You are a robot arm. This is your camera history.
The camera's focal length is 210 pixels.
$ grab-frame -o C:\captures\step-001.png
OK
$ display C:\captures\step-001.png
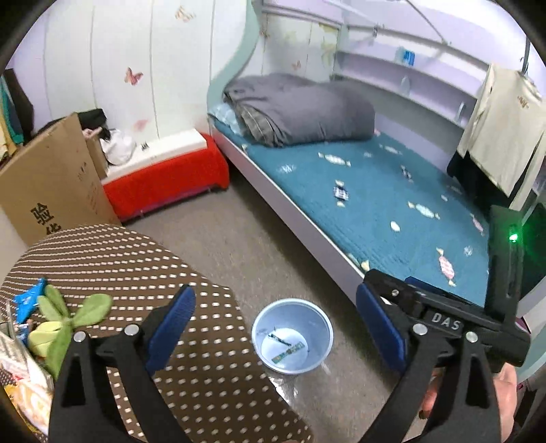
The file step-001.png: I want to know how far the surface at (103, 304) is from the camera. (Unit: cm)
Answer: 15.6
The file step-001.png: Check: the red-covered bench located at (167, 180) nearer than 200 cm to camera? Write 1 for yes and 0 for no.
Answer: 1
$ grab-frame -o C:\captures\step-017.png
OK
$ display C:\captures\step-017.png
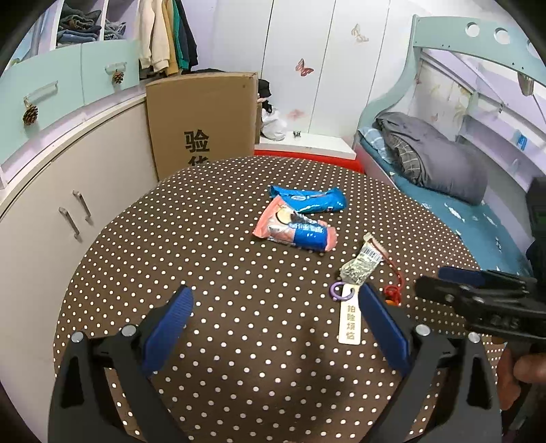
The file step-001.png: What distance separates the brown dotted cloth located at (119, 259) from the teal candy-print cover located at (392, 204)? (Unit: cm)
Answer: 88.3
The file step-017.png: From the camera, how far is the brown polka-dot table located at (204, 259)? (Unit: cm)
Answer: 19.5
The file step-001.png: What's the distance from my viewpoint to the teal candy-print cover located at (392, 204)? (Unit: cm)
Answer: 76.1
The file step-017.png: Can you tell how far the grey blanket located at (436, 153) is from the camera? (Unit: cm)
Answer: 90.2
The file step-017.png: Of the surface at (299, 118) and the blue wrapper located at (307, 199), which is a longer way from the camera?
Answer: surface at (299, 118)
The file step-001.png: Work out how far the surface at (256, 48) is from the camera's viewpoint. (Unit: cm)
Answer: 108.0
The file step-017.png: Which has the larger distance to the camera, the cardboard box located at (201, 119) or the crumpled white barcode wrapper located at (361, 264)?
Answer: cardboard box
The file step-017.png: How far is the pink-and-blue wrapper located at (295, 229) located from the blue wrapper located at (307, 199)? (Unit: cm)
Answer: 7.4
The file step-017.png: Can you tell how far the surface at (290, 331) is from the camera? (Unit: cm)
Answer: 15.4
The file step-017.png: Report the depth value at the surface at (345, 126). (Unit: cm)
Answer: 140.5
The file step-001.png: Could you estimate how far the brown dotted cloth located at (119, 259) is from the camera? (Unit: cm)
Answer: 20.2
